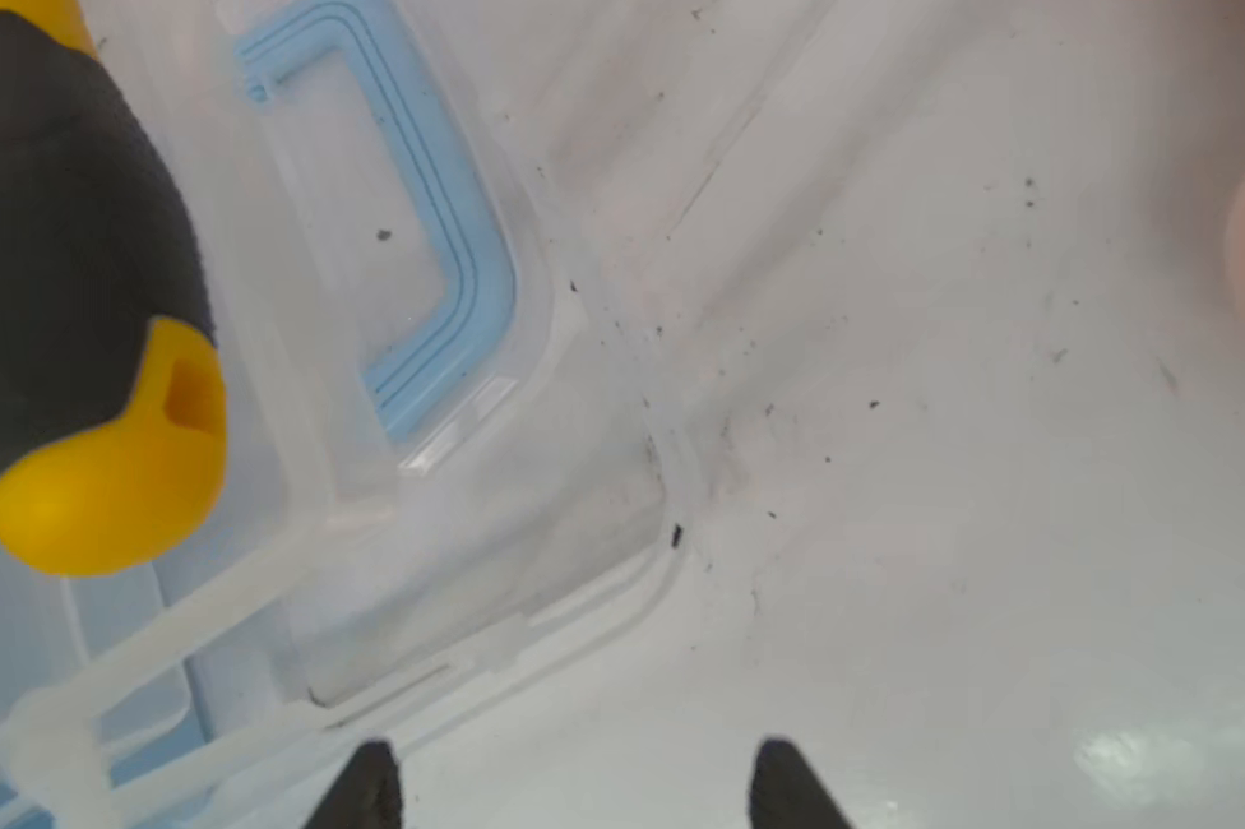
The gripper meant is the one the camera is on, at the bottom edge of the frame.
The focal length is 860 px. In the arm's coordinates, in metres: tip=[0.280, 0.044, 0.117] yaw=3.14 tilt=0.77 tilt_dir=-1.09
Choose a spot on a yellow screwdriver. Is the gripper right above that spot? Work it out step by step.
Yellow screwdriver: pixel (44, 226)
Where the gripper would land: (754, 645)
Gap right in the image ≈ -0.053 m
Gap up in the image ≈ 0.060 m
Image right, in the arm's axes = (cos(yaw), sin(yaw)) = (cos(3.14), sin(3.14)) = (-1.000, 0.002)
Image up, in the arm's axes = (-sin(yaw), cos(yaw)) = (-0.002, -1.000)
Move = gap right × image right + gap up × image up = -0.053 × (-1.000, 0.002) + 0.060 × (-0.002, -1.000) = (0.053, -0.060) m
Goal = tip + move = (0.280, 0.044) + (0.053, -0.060) = (0.333, -0.016) m
Length of the move = √(0.053² + (-0.060)²) = 0.080 m
Lined up (within 0.02 m)? 0.080 ≥ 0.02, so no
